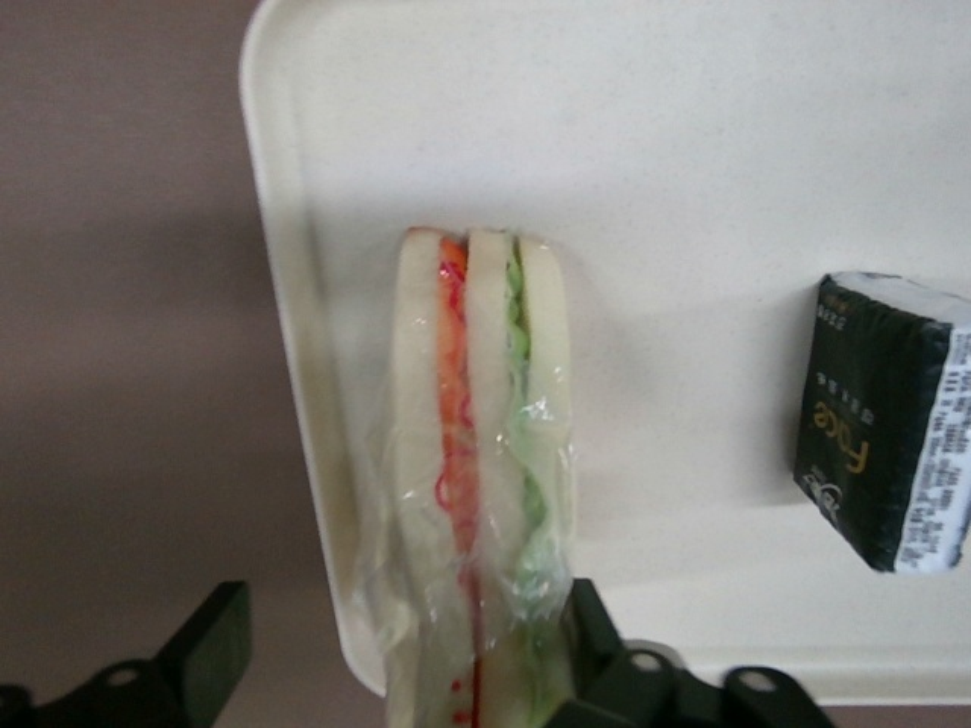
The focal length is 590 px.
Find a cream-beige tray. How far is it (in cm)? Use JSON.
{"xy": [729, 182], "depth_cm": 18.0}
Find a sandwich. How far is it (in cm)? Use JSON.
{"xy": [483, 470], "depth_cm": 14.2}
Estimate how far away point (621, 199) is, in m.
0.18
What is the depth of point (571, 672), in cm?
13.4
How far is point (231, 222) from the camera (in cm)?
19.4
